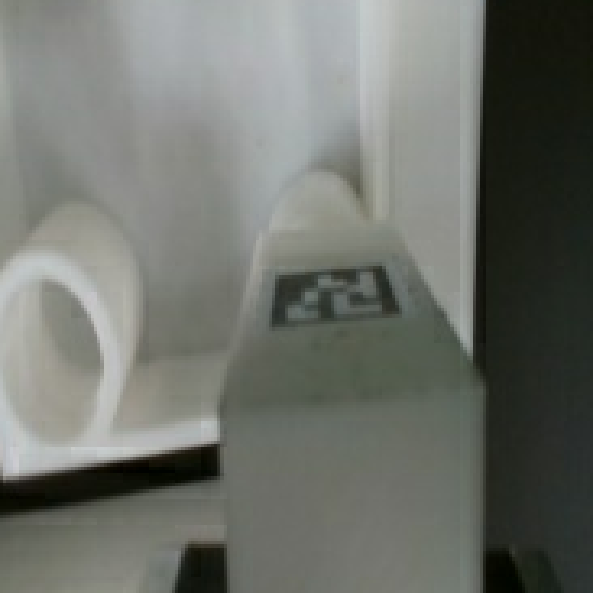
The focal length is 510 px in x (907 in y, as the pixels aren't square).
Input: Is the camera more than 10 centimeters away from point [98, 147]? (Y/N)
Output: Y
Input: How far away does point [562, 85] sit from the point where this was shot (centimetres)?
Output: 15
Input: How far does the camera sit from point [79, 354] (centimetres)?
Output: 16
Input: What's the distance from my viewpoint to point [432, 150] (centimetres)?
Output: 12
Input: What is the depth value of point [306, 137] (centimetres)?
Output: 15
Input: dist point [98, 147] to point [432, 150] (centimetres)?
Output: 9
